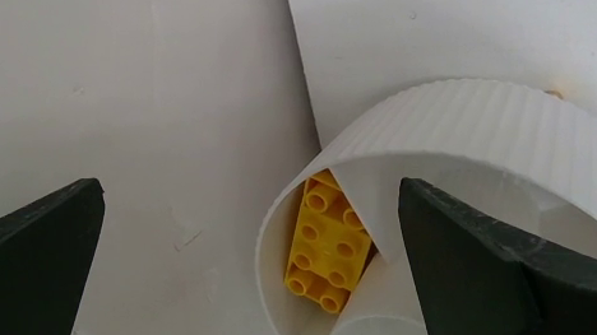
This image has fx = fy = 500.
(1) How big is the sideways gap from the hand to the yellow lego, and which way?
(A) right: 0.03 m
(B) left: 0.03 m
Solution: (A)
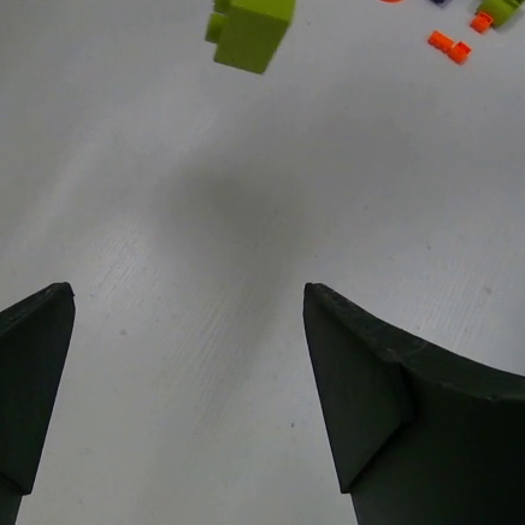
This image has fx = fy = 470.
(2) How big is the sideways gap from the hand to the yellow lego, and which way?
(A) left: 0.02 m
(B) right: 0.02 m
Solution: (B)
